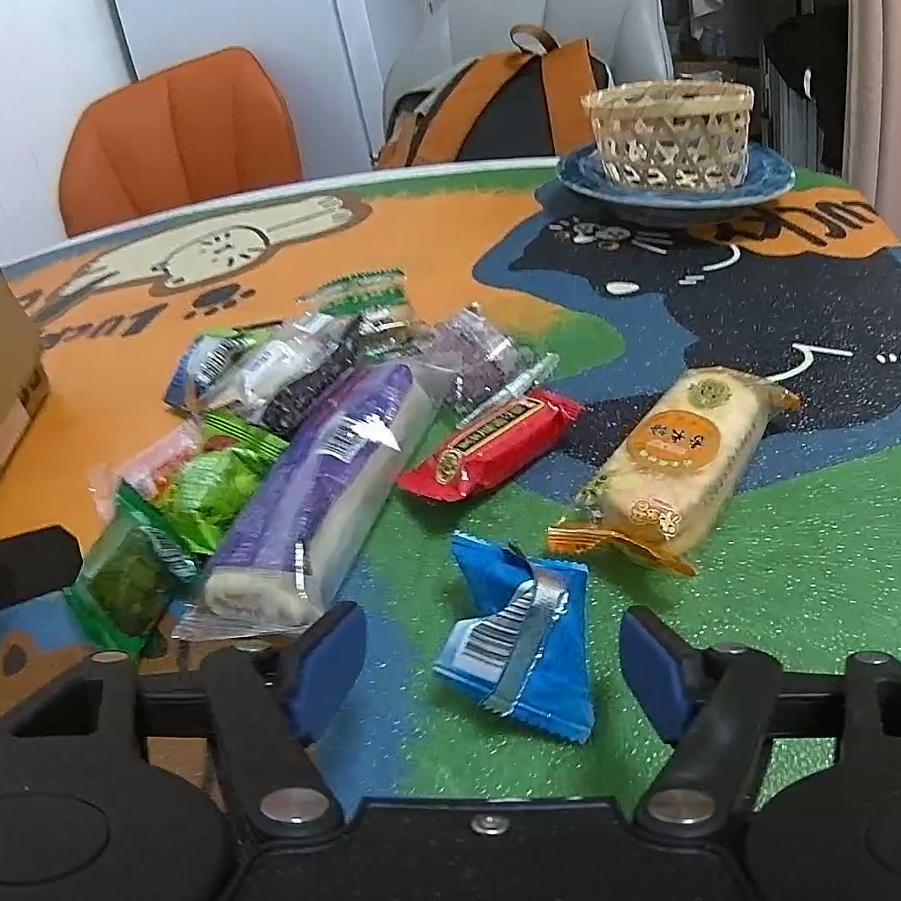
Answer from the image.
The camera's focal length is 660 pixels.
### Which way does the small green packet at <139, 562> travel if it's shoved inward, toward the photo's middle, left or right? Answer in JSON.
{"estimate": "right"}

### Listing the red pack and the small green packet at <139, 562> by position from left to right, someone accidentally reversed the order. Which ended up first, the red pack or the small green packet at <139, 562>? Answer in JSON.
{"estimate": "the red pack"}

### Reading the photo row by row from the top, which of the red pack or the blue packet at <516, 657> would you reach first? Answer in JSON.
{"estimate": "the red pack"}

